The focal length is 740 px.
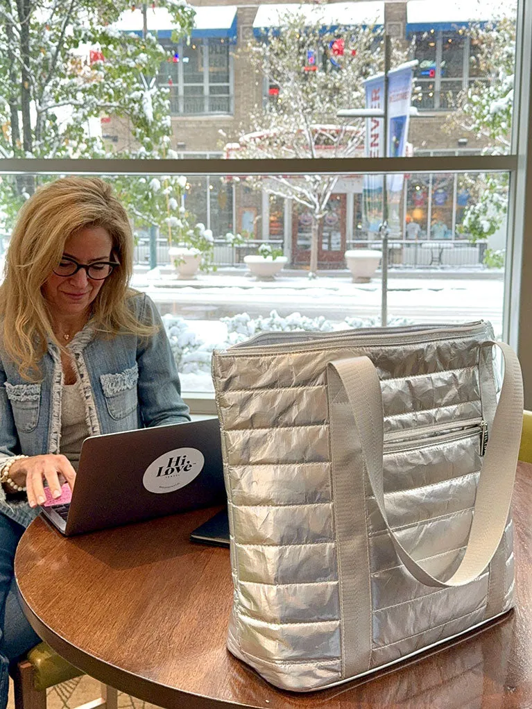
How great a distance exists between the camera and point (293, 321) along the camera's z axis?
9.93ft

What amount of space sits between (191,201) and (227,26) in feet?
2.23

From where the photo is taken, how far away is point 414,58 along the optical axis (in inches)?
111

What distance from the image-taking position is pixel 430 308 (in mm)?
2977

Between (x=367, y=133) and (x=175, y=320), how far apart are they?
1.06m

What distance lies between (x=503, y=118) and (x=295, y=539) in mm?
2489

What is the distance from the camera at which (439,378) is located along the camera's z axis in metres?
0.82

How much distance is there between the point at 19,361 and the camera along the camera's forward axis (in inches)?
63.1

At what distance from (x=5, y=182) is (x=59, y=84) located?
44cm

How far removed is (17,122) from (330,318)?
1467mm

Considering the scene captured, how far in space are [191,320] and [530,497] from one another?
6.39ft

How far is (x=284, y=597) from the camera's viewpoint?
73 cm

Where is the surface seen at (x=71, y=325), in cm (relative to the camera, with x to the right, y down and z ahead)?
(-46, -7, 175)

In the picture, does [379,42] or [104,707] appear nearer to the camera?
[104,707]

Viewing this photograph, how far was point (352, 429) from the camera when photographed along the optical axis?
2.43 feet

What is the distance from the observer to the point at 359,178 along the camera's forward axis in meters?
2.88

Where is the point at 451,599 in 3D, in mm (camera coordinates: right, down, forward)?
(201, 265, 806)

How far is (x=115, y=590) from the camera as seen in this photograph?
0.98 m

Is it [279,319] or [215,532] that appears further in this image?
[279,319]

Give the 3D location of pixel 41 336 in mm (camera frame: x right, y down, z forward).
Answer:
(-496, -41, 1640)

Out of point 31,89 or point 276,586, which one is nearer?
point 276,586

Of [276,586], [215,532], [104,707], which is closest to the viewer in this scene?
[276,586]

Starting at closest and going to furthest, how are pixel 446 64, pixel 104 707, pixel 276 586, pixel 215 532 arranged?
pixel 276 586 < pixel 215 532 < pixel 104 707 < pixel 446 64
